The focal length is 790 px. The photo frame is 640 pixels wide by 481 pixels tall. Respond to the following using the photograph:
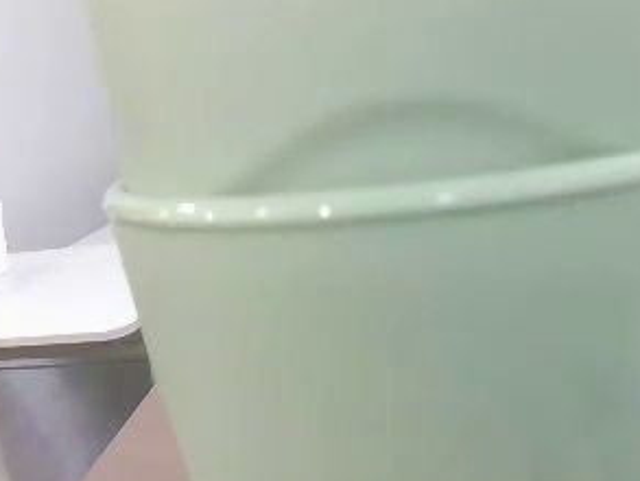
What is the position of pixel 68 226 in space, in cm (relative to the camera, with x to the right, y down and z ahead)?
(-83.9, -5.2, 255.4)

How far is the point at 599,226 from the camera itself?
0.06 meters

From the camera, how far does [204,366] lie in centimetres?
7.7

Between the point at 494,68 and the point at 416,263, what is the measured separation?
1.7 centimetres

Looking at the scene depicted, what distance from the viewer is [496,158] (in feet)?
0.21

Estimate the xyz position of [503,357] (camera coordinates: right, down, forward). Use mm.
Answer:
(16, 10, 67)

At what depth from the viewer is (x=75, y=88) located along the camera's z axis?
2.67m

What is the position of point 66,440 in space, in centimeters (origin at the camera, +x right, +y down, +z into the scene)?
(-80.5, 61.0, 234.6)

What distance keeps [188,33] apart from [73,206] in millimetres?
2654

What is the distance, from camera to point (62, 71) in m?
2.55

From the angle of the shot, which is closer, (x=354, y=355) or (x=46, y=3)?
(x=354, y=355)

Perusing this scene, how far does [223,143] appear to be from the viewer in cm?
6.8

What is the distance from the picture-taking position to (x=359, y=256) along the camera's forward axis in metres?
0.07

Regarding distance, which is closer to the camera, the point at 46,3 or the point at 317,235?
the point at 317,235

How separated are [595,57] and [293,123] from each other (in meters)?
0.03

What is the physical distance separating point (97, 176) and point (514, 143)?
2899mm

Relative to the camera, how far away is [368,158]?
0.07 metres

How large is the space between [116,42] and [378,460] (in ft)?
0.15

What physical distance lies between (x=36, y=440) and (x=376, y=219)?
92.15 inches

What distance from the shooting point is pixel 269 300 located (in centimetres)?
6.9

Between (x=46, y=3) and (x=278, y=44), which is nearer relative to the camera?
(x=278, y=44)
